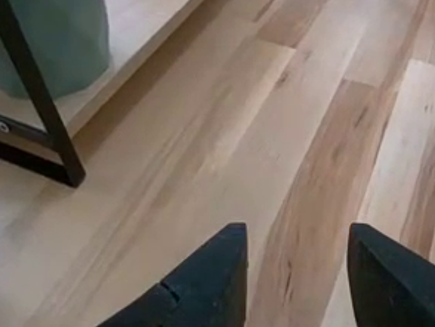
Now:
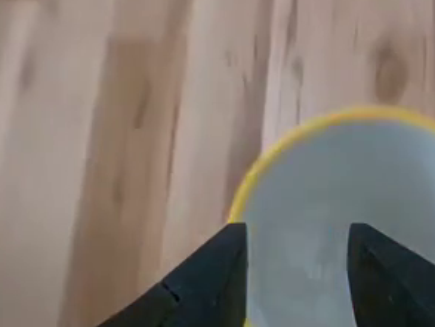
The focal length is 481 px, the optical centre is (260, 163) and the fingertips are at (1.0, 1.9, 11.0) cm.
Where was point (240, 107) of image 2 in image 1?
[432, 135]
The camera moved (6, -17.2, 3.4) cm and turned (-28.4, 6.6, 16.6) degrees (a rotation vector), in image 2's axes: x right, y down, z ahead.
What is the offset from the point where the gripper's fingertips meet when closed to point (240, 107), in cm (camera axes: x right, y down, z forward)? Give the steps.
In image 1: (432, 135)
Lens distortion: small
Corrected for the turn = (432, 135) rotated by (28.4, -6.6, -16.6) degrees = (343, -177)
Parallax in y = -177 − 107 = -284 px
Pixels from centre = -177 − 163 = -340 px
Depth = (focal length × move down − pixels from centre × move ahead) ÷ parallax = (481 × (-17.2) − (-340) × 3.4) ÷ (-284) = (-8273.2 − (-1156)) ÷ (-284) = -7117.2 ÷ (-284) = 25.1 cm
Right of the camera = (x − centre x) × depth ÷ focal length = (240 − 260) × 25.1 ÷ 481 = -1.0 cm
Down from the camera = (y − centre y) × depth ÷ focal length = (107 − 163) × 25.1 ÷ 481 = -2.9 cm
Offset = (right, down, depth) − fingertips = (-1.0, -2.9, 25.1) − (1.0, 1.9, 11.0) = (-2.0, -4.8, 14.1) cm
Between the fingers? no
